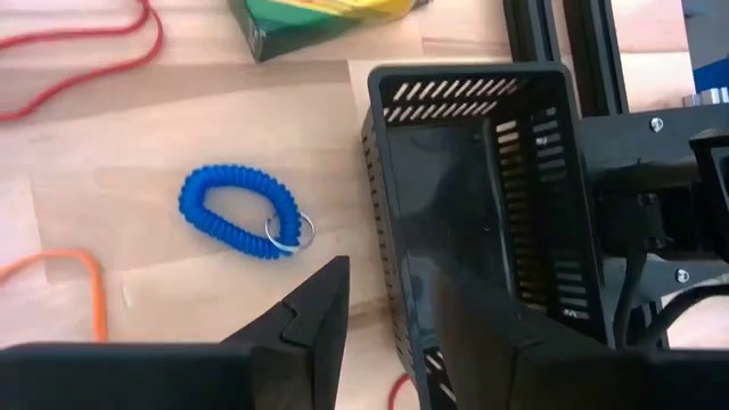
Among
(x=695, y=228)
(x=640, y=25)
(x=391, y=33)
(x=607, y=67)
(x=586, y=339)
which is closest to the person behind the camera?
(x=586, y=339)

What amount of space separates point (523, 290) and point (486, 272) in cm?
2.6

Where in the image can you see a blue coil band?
[240,216]

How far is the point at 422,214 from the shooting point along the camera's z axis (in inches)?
8.49

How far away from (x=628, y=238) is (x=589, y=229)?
0.017 metres

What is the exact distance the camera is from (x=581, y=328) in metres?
0.200

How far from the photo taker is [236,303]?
7.11 inches

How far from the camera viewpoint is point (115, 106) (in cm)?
16.7

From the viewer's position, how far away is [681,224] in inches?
6.65

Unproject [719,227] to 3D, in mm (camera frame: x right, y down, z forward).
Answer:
(155, 8, 160)

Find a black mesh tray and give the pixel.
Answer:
[478, 149]

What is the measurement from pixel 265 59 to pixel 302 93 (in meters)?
0.025

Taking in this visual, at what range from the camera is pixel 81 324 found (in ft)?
0.521

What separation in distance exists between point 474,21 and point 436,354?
0.207 metres

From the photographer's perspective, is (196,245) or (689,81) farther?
(689,81)

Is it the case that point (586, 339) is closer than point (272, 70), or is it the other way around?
point (586, 339)

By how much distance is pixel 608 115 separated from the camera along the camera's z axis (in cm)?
25.0

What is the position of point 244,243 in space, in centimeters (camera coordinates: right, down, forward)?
(-5.6, 1.6, 17.5)

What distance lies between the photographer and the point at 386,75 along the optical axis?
6.00 inches
